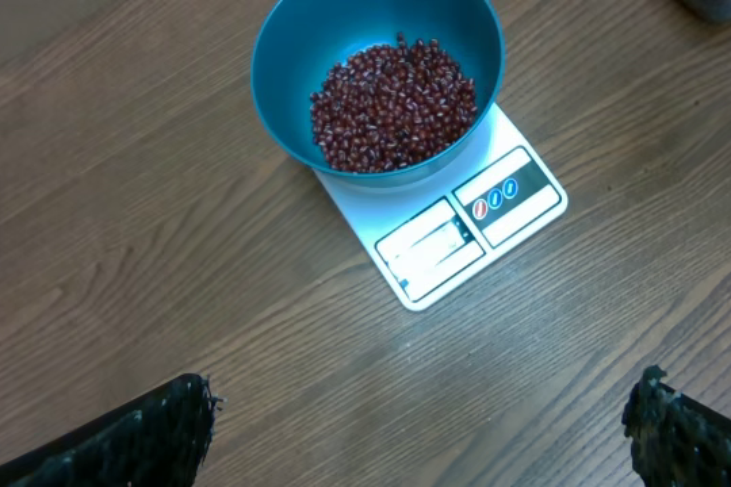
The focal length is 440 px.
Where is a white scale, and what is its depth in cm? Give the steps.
Location: (437, 225)
Edges: (363, 245), (524, 138)
Size in pixels = sqrt((524 - 363)**2 + (245 - 138)**2) = 193 px
Physical size ~ 15.4 cm
Depth = focal length * physical size / size in pixels = 440 * 15.4 / 193 = 35.1 cm
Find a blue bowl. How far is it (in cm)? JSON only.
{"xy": [317, 31], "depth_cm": 33.4}
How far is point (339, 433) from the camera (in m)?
0.33
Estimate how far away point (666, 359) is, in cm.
32.1
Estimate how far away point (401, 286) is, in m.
0.34
